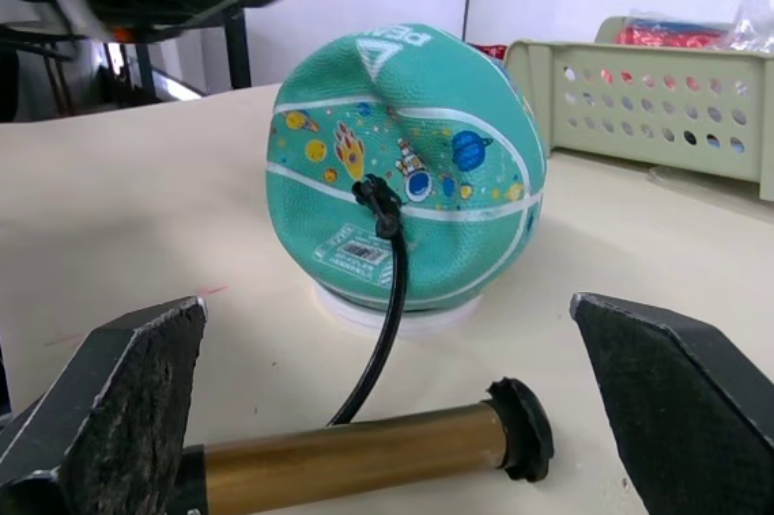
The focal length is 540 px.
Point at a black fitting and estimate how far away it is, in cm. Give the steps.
Position in the image: (516, 404)
Edge pixels: (509, 379), (534, 481)
Span in pixels = √((534 − 509)² + (481 − 379)²) = 105 px
Physical span ≈ 4.5 cm
Depth = focal length × physical span / span in pixels = 540 × 4.5 / 105 = 23.1 cm
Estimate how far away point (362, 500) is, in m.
0.233
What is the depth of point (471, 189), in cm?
26.2
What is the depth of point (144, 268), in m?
0.393
